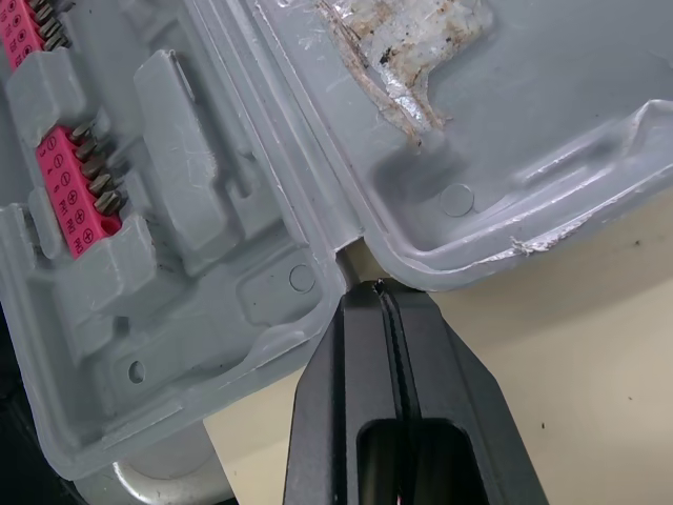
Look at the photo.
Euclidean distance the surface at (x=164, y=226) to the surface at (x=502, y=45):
0.11 meters
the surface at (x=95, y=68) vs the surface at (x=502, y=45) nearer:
The surface at (x=502, y=45)
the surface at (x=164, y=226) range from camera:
0.13 meters
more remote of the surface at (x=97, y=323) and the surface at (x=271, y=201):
The surface at (x=97, y=323)
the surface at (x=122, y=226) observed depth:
0.13 meters
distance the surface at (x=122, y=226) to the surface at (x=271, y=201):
0.05 meters
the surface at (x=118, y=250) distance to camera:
0.13 meters
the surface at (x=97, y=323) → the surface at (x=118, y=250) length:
0.03 meters
